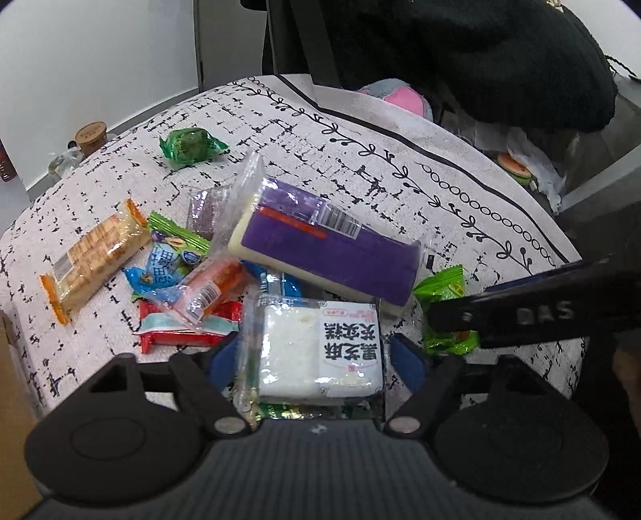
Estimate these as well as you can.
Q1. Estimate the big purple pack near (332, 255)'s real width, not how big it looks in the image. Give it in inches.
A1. roughly 1.7 inches

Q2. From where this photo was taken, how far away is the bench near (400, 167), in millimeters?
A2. roughly 249 millimeters

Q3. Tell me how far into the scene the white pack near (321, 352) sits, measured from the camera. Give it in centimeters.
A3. roughly 13.4 centimeters

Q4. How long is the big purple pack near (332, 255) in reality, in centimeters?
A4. roughly 10.5 centimeters

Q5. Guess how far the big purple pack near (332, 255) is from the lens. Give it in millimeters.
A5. roughly 159 millimeters

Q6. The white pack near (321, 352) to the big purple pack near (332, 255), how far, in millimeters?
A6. roughly 52 millimeters

